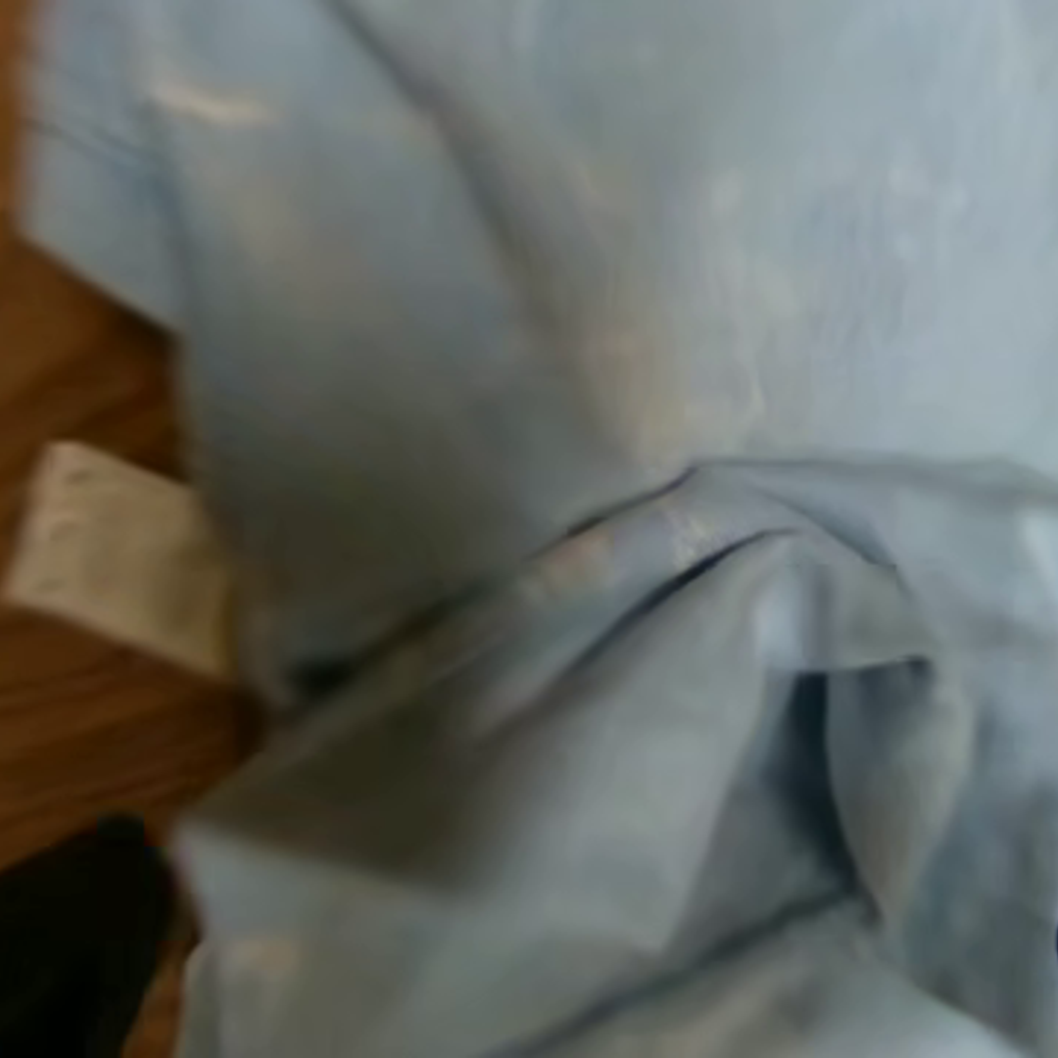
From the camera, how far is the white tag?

approx. 0.149 m

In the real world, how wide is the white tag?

approx. 0.034 m

